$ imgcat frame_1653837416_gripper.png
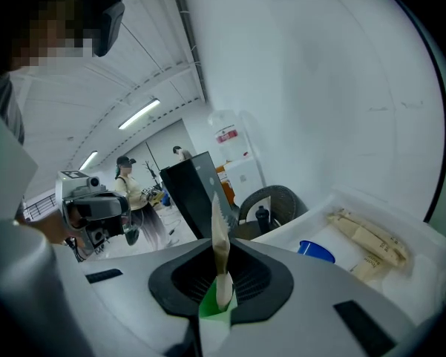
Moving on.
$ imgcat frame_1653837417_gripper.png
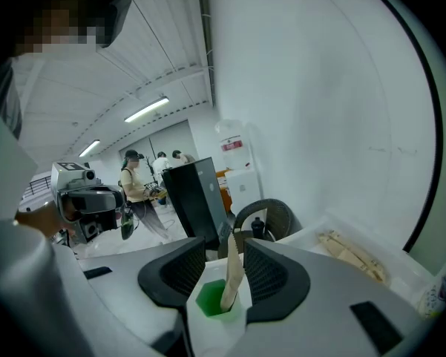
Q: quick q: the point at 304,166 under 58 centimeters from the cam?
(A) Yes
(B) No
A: A
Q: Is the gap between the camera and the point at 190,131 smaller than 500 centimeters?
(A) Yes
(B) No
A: A
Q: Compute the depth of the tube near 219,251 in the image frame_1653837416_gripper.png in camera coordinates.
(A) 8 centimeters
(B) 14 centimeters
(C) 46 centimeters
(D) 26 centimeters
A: A
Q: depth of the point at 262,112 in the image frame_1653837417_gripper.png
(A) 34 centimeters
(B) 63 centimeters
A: B
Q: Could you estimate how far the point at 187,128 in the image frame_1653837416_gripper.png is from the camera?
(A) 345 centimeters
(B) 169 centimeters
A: A
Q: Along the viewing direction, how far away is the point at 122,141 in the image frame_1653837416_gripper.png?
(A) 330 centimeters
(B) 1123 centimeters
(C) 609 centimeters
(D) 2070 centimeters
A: A
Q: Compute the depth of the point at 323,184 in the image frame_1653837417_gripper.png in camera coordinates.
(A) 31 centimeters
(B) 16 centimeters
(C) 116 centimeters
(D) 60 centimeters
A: A
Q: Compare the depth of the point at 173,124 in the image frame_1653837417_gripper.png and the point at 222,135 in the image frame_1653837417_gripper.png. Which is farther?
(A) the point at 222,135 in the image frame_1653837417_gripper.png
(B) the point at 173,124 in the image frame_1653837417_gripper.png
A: B
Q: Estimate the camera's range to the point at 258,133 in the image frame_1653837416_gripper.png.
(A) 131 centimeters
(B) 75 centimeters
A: B
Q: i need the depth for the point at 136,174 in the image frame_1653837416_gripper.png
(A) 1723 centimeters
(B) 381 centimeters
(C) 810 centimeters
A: B
